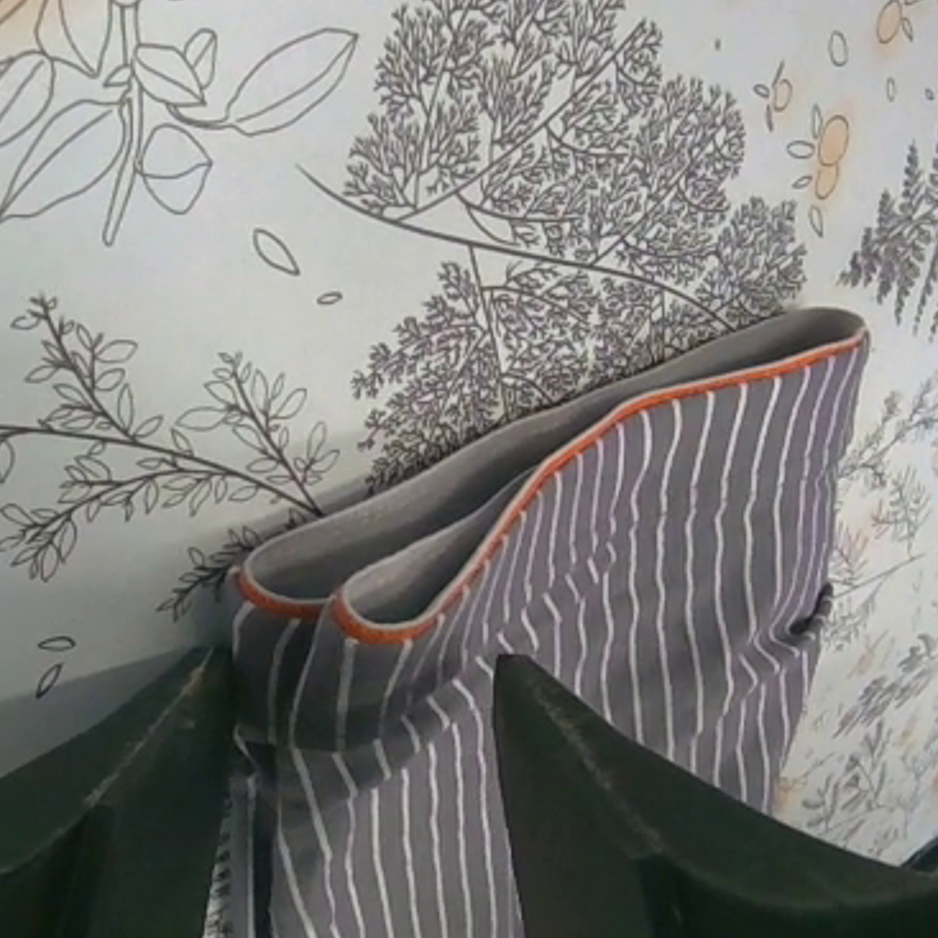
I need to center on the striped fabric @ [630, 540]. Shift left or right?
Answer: right
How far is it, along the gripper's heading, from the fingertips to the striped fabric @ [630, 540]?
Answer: roughly 42 millimetres
